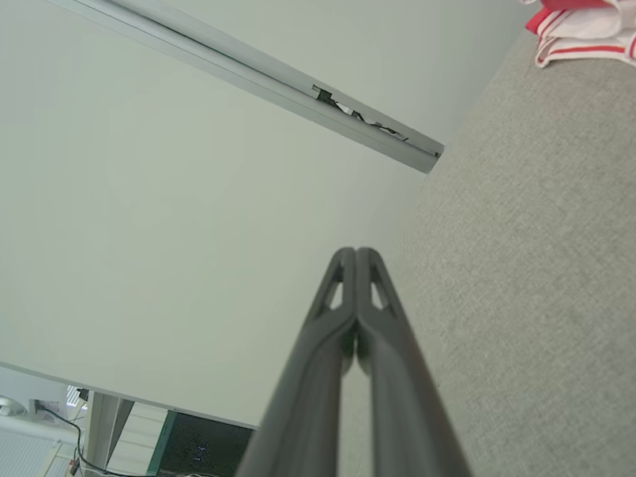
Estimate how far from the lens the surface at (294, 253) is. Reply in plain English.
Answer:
Roughly 34.0 in.
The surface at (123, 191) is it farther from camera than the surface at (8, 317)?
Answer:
No
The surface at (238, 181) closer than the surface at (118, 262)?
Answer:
Yes
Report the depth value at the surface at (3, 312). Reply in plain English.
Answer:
40.1 in, roughly.
